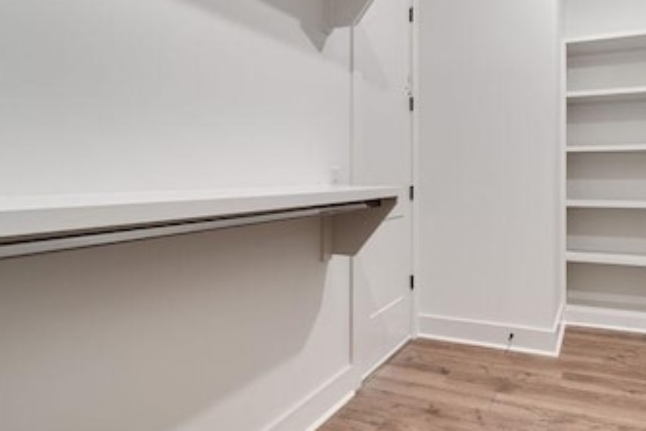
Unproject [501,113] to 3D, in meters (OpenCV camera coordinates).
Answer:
(1.04, -0.59, 2.43)

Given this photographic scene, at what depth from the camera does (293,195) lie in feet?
3.99

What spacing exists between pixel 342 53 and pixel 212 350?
1266 millimetres

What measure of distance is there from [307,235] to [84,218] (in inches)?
42.5

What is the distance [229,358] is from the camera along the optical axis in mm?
1518

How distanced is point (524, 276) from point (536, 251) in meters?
0.16

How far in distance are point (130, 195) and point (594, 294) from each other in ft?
9.60

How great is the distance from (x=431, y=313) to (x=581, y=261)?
1035mm

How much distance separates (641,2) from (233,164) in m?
2.99

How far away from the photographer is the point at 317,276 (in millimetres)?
1888

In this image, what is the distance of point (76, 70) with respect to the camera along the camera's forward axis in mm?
1072

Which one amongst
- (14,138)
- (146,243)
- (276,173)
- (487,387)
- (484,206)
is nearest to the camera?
(14,138)

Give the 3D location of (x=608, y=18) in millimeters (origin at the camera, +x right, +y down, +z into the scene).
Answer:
(2010, -1391, 2750)

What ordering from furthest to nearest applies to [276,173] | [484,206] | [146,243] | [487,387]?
[484,206], [487,387], [276,173], [146,243]

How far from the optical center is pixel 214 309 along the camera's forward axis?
4.77 ft

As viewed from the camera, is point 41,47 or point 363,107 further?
point 363,107

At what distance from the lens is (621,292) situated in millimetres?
2782

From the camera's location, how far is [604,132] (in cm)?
276

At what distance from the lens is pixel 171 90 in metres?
1.27

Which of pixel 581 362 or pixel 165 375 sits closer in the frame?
pixel 165 375

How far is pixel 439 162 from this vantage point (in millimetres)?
2662

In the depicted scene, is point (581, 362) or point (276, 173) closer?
point (276, 173)

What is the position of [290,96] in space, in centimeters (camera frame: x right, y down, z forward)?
(-10, -45, 167)
